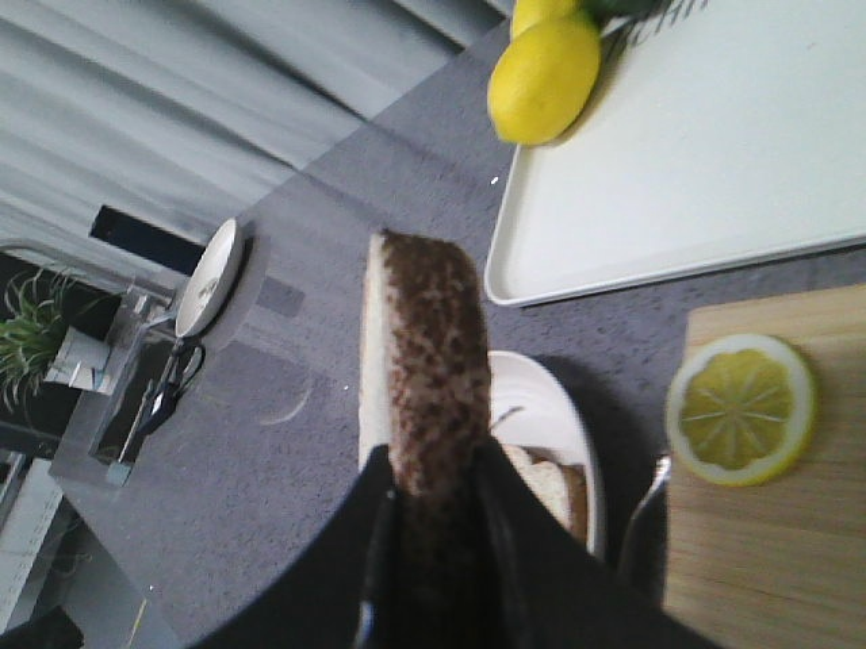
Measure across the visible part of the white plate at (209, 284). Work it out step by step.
True span ≈ 19.0 cm
Edge pixels: (184, 336), (238, 227)
Span in the image = √((238 - 184)² + (336 - 227)²) = 122 px
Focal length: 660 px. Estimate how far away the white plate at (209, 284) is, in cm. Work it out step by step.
Depth = focal length · true span / span in the image = 660 · 19.0 / 122 = 102.8 cm
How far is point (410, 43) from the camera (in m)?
0.69
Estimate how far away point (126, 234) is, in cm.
121.8
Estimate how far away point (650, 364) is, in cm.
31.0
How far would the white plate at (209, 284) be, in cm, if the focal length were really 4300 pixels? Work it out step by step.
Depth = focal length · true span / span in the image = 4300 · 19.0 / 122 = 669.7 cm
